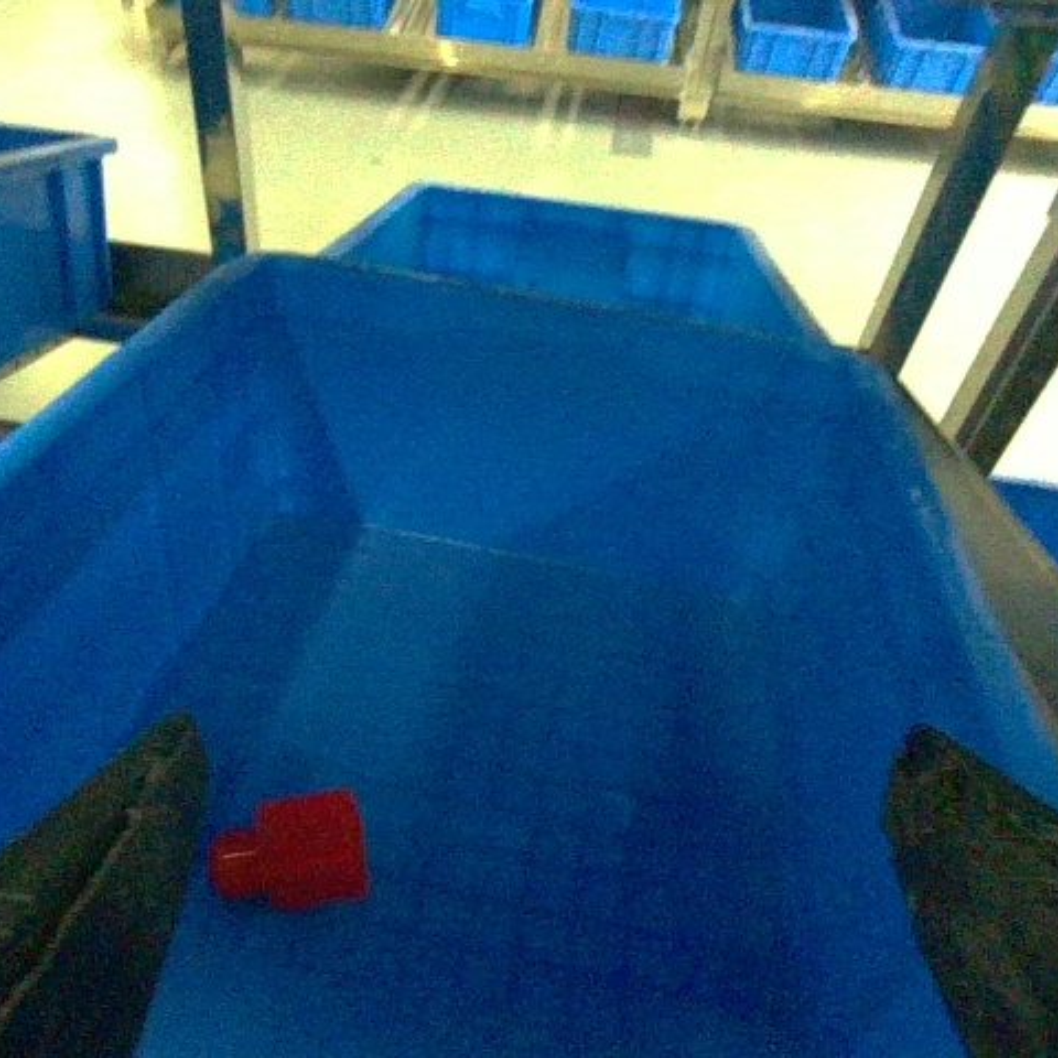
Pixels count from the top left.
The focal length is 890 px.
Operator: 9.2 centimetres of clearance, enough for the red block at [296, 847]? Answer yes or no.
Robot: Yes
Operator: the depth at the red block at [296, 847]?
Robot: 34.2 centimetres
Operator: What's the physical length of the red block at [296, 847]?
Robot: 6.2 centimetres
